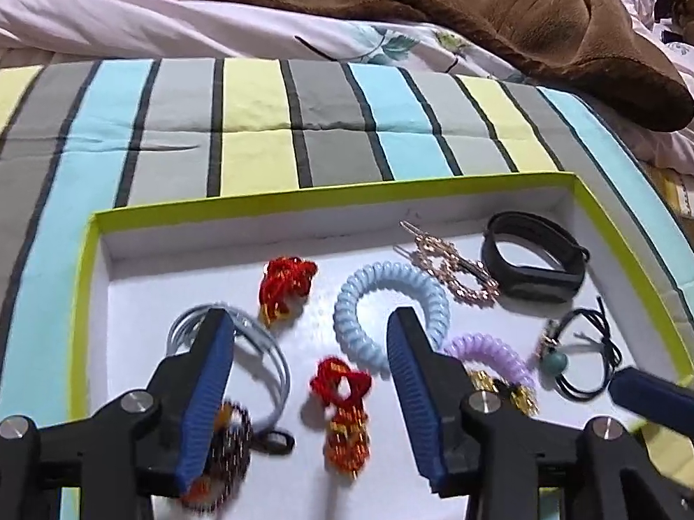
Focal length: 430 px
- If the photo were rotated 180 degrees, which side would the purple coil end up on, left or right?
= left
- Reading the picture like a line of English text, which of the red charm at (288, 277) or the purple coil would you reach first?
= the red charm
